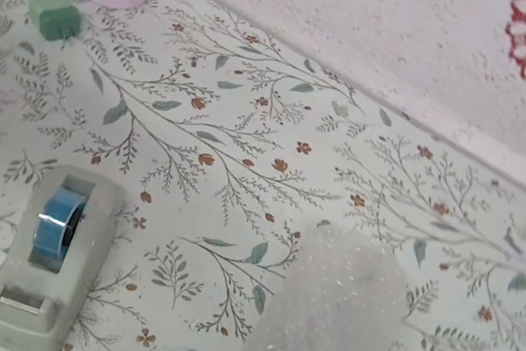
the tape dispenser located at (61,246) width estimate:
2.3 inches
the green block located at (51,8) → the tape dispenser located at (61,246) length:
11.6 inches
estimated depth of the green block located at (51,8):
21.8 inches
